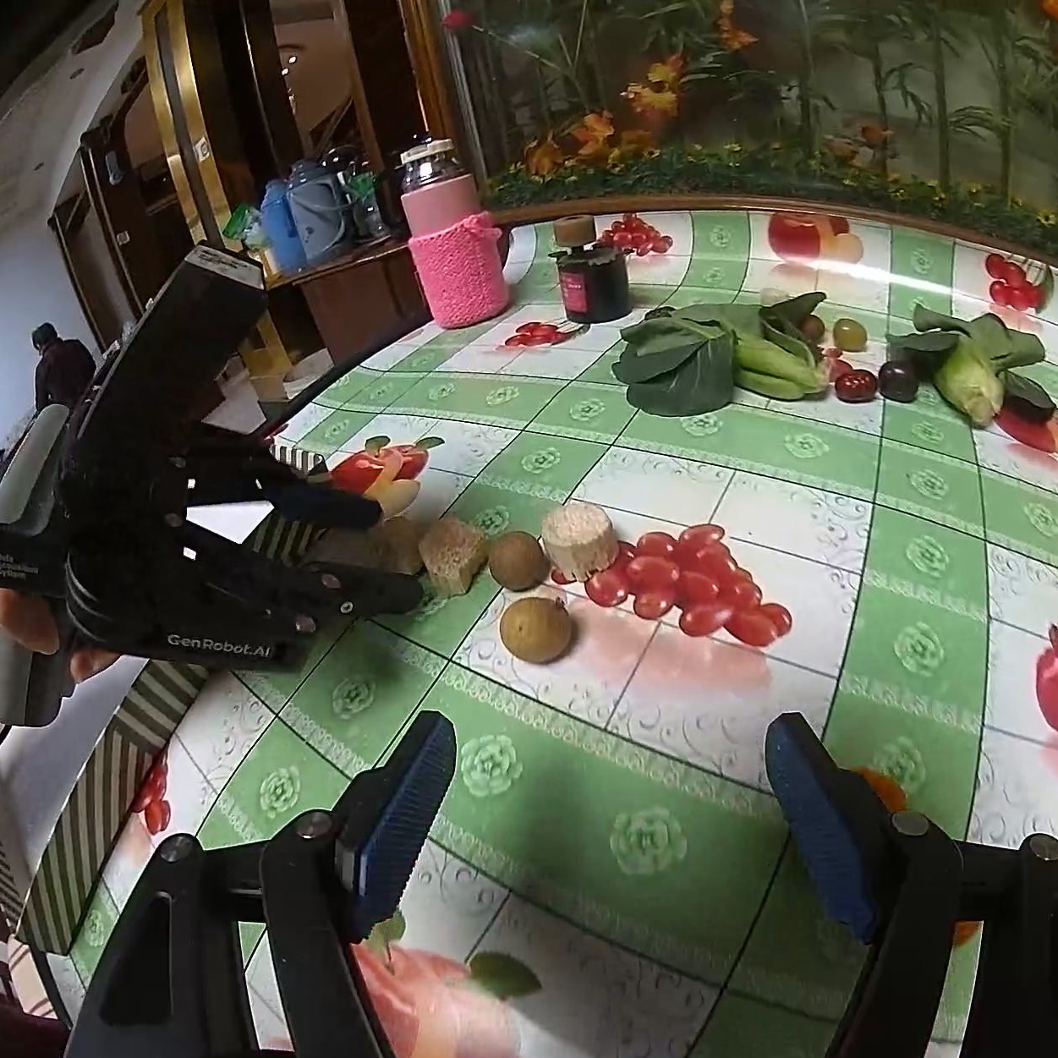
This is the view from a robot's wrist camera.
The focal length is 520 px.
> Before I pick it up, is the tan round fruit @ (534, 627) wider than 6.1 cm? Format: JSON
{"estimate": false}
